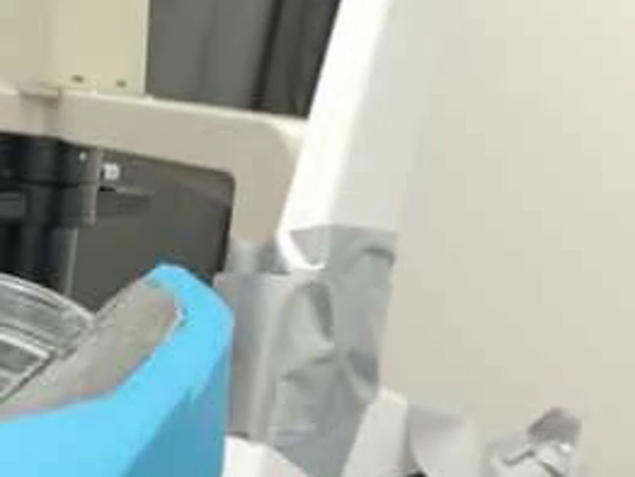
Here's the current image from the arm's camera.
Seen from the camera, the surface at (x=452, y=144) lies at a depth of 121.7 cm.
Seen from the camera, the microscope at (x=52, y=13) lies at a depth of 40.1 cm.
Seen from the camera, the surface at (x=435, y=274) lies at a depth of 122.9 cm.
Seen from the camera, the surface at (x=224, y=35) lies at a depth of 131.8 cm.
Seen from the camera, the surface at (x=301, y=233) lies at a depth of 33.2 cm.
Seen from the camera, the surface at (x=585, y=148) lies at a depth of 113.2 cm.
